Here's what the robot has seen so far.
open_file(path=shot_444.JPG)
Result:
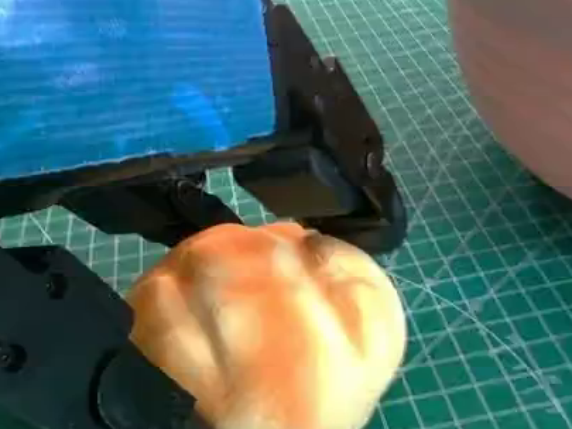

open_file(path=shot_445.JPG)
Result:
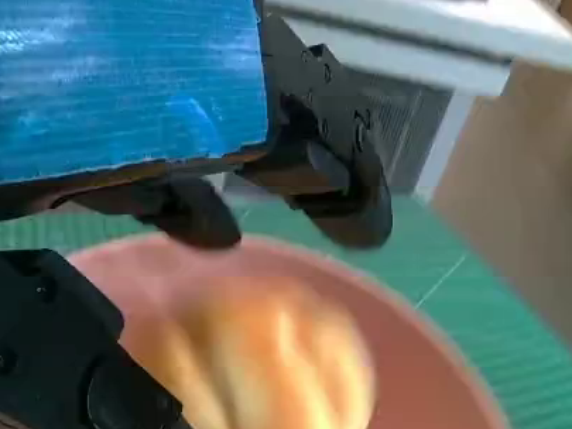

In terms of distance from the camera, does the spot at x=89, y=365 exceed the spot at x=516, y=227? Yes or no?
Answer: No.
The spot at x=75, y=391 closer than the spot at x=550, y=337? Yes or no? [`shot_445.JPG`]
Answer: Yes.
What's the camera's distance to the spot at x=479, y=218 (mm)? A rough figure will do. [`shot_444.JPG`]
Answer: The estimated depth of the spot at x=479, y=218 from the camera is 208 mm.
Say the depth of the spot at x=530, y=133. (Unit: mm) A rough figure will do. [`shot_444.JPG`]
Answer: The spot at x=530, y=133 has a depth from the camera of 167 mm.
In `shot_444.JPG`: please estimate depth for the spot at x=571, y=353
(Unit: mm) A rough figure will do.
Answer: The camera sees the spot at x=571, y=353 at a depth of 165 mm.
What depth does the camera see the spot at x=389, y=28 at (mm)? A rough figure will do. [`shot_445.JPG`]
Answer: Seen from the camera, the spot at x=389, y=28 lies at a depth of 989 mm.
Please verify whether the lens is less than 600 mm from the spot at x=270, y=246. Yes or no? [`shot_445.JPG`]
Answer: Yes.
